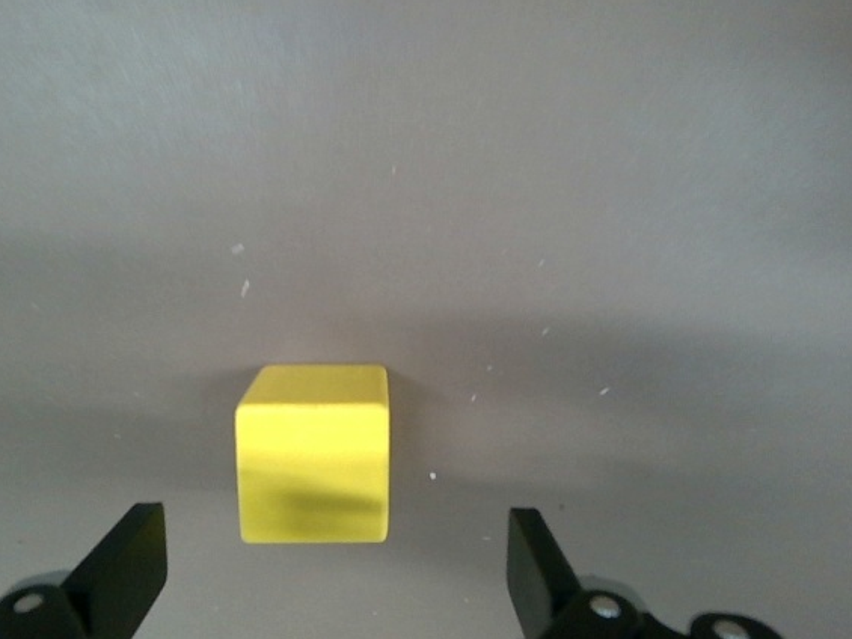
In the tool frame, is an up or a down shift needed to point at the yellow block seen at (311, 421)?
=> up
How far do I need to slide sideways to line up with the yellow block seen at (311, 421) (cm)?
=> 1.1cm to the left
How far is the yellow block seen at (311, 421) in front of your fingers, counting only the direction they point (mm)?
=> 20mm
